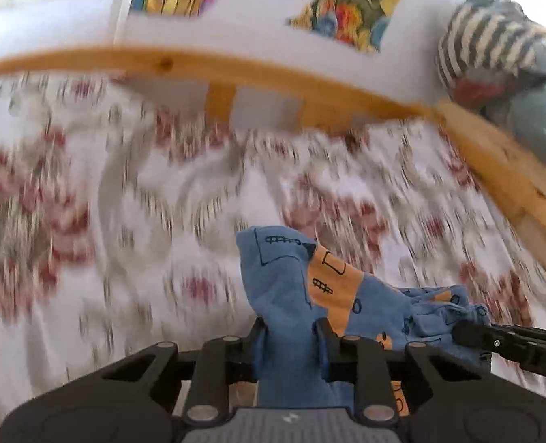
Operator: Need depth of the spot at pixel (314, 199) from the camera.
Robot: Somewhere near 40 cm.
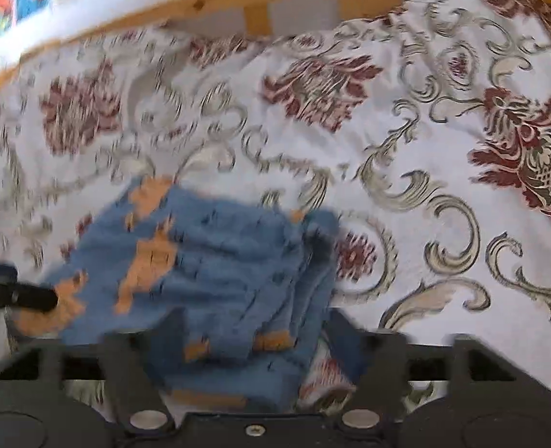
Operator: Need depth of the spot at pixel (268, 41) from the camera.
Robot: Somewhere near 60 cm.
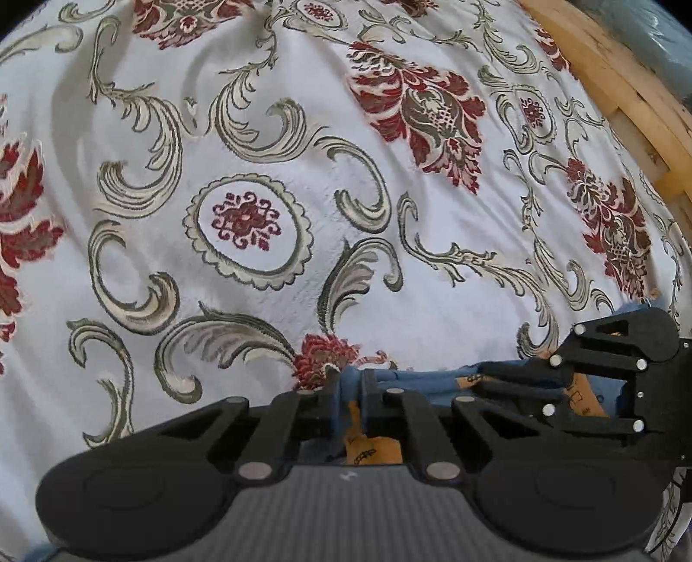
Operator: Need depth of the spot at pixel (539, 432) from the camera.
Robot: Somewhere near 7 cm.
